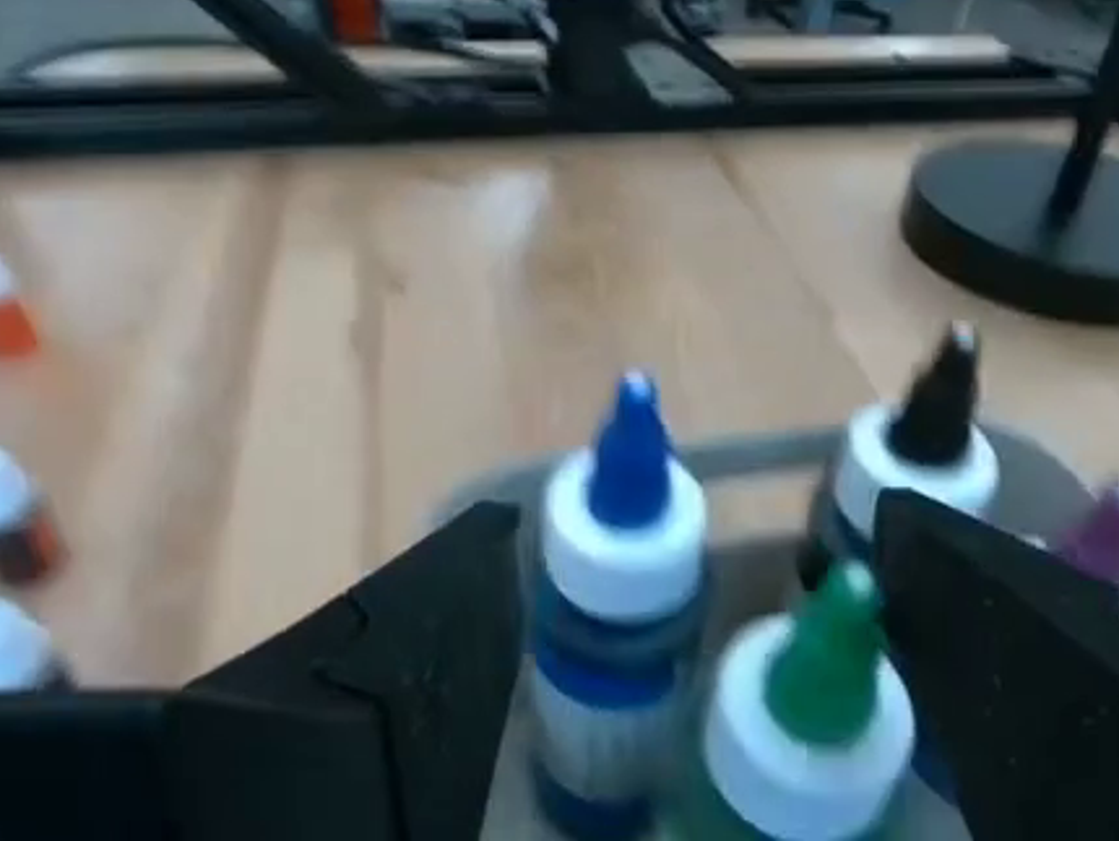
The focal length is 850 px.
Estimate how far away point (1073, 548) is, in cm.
11.8
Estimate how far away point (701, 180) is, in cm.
46.5
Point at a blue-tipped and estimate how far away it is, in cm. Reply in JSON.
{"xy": [628, 498], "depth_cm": 13.2}
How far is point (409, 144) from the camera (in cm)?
48.6
